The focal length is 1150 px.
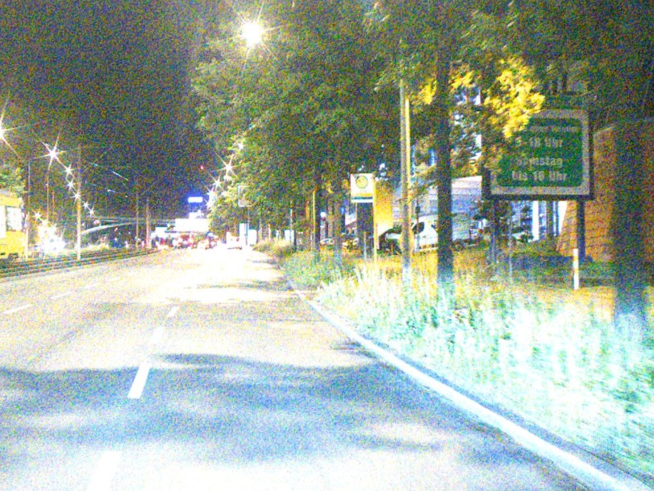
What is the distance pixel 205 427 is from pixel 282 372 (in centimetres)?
409

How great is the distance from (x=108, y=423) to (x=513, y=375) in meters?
3.86

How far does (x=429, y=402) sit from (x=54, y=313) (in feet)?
44.7

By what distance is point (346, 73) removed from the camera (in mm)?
37685

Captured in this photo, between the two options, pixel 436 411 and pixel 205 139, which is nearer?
pixel 436 411

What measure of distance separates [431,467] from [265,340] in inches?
398

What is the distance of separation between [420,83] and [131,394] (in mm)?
11887

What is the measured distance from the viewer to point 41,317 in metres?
21.9

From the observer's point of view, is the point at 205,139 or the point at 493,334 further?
the point at 205,139

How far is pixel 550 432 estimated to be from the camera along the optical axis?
901 cm

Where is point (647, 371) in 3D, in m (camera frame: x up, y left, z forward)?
(-1.03, -2.76, 10.16)

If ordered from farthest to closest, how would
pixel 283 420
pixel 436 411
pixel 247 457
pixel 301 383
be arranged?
pixel 301 383, pixel 436 411, pixel 283 420, pixel 247 457

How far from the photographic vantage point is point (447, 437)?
9363mm

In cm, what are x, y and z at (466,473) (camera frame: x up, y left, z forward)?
(-148, -95, 795)

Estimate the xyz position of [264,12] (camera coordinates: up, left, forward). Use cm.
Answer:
(741, 210, 3835)

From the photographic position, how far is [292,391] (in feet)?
39.3

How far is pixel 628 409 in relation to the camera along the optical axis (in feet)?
29.5

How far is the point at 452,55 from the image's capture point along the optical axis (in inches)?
744

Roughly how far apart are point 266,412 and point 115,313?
1381 cm

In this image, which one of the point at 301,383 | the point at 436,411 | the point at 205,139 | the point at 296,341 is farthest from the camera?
the point at 205,139

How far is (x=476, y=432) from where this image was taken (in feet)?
31.7

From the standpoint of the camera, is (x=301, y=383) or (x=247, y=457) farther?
(x=301, y=383)

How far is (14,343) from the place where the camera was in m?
16.6
